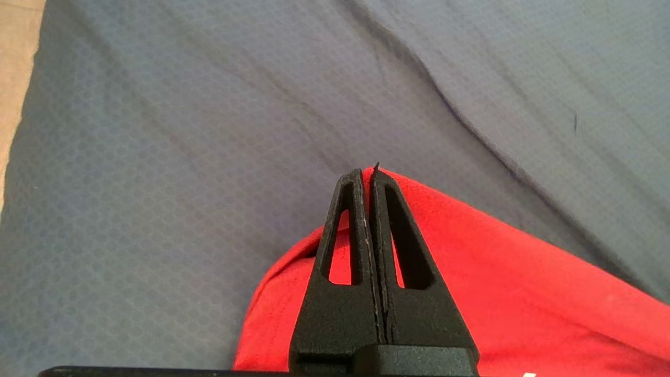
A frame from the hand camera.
(1) What's the distance from my viewpoint to the point at <615, 193>? I need it in inches.
Solution: about 13.0 inches
(2) Compare the depth of the point at <606, 140> and the point at <172, 104>; which is closer to the camera?
Solution: the point at <172, 104>
(3) I want to know how far the point at <413, 84> is from the camera. I need it in inches.
Solution: about 11.7 inches
(4) Estimate the camera's range to the point at <232, 168>. I need it in inches.
Solution: about 9.7 inches
(5) please estimate depth for the point at <227, 284>
I need it in inches.
Solution: about 9.0 inches
(6) In this picture, how far from the camera is the point at <292, 260>? I need it in inches.
Solution: about 9.1 inches
